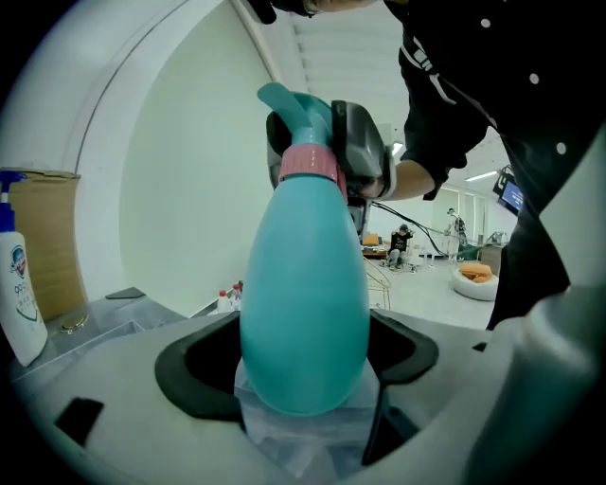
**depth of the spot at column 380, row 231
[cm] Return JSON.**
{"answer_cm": 425.8}

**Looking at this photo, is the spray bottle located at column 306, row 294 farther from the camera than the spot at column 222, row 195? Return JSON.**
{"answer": false}

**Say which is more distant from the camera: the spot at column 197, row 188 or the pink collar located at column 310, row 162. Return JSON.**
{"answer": "spot at column 197, row 188"}

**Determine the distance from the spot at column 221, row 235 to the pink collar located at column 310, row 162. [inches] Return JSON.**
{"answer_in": 31.9}

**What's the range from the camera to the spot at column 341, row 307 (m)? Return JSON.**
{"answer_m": 0.065}

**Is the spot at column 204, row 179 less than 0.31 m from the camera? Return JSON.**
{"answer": false}

